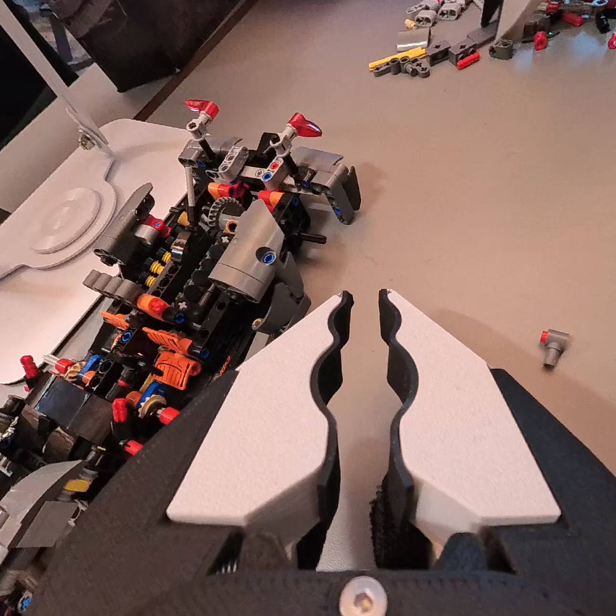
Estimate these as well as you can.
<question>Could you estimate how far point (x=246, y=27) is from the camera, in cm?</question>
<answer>41.6 centimeters</answer>
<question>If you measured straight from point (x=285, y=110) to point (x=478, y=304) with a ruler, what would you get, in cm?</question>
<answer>22.9 centimeters</answer>
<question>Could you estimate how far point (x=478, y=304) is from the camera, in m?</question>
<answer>0.172 meters</answer>
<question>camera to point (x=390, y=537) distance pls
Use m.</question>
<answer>0.139 meters</answer>
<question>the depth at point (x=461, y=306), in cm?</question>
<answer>17.5 centimeters</answer>
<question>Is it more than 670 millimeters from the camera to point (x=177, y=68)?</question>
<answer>nope</answer>
